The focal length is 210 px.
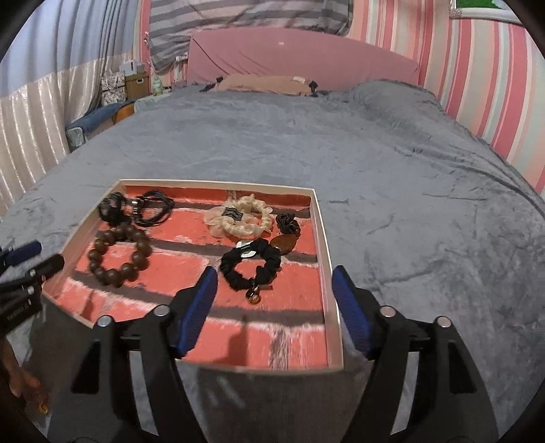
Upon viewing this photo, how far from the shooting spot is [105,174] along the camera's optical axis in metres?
0.369

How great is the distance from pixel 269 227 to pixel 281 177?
0.146 metres

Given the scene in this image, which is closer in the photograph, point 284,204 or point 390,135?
point 284,204

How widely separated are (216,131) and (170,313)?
58.1 centimetres

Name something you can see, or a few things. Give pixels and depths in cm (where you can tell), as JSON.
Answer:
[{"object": "shallow cream tray", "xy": [320, 233], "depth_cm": 24.7}, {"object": "charm", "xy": [254, 297], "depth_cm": 19.7}, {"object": "brown wooden bead bracelet", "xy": [97, 262]}, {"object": "pink headboard", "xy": [300, 58], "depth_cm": 130.1}, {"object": "amber pendant", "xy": [284, 244], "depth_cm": 25.1}, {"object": "tan pillow", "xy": [259, 83], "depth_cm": 128.9}]

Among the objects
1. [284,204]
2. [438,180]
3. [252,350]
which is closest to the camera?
[252,350]

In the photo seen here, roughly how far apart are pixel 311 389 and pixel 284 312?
0.270 feet

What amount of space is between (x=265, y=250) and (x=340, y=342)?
129 millimetres

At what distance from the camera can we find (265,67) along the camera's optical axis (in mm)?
1370

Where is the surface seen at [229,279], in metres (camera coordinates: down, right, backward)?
(0.065, -0.044, -0.209)

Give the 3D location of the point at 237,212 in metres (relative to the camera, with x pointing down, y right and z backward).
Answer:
(-0.006, -0.045, -0.270)

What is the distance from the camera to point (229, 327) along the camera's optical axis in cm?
17.5

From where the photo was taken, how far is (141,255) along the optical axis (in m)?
0.210

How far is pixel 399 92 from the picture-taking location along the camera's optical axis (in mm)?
1050

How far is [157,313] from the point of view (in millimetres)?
66

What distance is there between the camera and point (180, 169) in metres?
0.391

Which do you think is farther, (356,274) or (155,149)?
(155,149)

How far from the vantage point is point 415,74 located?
1.183 meters
